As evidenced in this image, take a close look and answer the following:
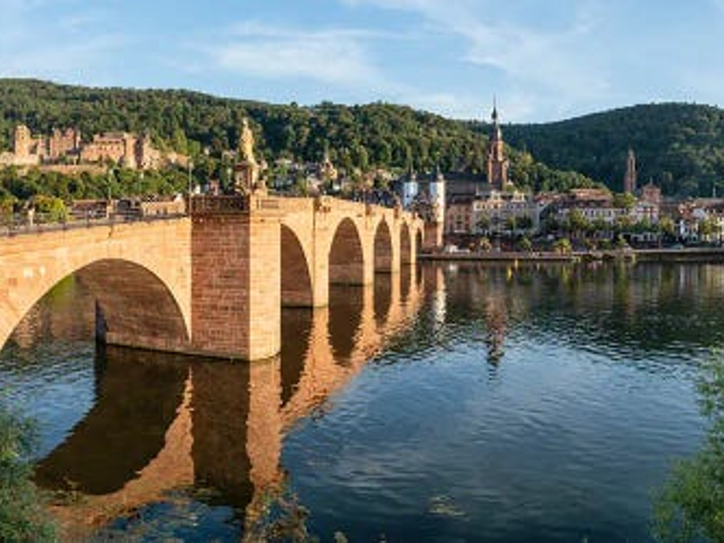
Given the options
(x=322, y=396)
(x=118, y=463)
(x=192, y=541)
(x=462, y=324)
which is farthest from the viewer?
(x=462, y=324)

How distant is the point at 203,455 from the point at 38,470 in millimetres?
4192

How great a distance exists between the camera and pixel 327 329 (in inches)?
2013

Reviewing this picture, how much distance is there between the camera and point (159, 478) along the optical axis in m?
24.7

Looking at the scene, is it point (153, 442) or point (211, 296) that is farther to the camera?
point (211, 296)

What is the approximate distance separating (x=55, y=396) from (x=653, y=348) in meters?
27.1

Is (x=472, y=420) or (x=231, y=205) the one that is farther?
(x=231, y=205)

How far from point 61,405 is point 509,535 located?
1864 centimetres

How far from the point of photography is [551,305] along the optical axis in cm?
6368

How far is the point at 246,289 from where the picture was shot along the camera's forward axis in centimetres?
3801

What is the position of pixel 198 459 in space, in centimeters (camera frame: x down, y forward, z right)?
(535, 2639, -451)

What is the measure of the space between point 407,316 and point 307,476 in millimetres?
33924

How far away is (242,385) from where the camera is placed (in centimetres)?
3521

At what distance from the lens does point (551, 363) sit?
131ft

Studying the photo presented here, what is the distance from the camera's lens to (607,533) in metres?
19.6

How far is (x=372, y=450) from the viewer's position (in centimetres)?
2666

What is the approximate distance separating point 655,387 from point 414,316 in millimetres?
25626

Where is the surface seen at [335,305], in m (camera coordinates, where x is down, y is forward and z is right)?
(2.35, 62.72, -1.66)

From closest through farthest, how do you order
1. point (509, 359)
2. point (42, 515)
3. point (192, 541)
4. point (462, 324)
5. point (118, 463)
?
point (42, 515) < point (192, 541) < point (118, 463) < point (509, 359) < point (462, 324)

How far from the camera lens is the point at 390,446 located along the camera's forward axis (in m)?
27.1

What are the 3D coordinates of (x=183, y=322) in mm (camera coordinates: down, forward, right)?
(2139, 38902, -7251)

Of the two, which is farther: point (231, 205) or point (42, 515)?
point (231, 205)

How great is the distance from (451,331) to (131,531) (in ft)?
105
